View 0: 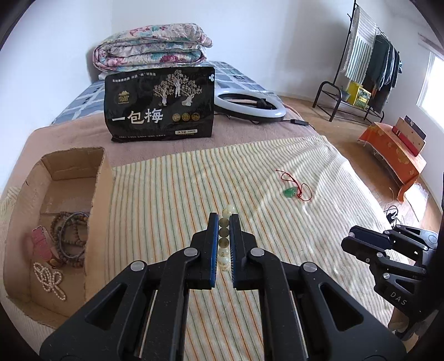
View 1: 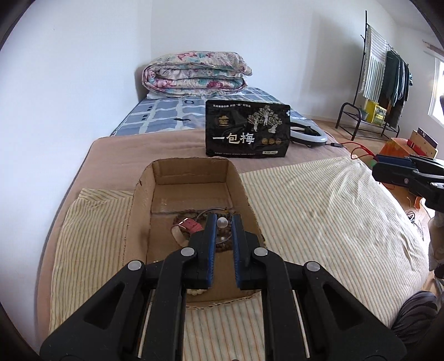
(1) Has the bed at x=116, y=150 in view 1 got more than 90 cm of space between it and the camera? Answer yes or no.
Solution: No.
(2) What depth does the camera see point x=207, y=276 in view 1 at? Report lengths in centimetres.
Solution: About 6.7 cm.
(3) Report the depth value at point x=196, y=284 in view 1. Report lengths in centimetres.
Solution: About 6.5 cm.
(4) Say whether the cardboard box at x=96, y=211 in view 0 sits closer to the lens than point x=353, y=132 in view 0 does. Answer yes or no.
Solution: Yes.
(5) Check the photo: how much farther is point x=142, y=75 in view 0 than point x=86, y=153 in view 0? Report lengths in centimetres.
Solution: About 5.9 cm.
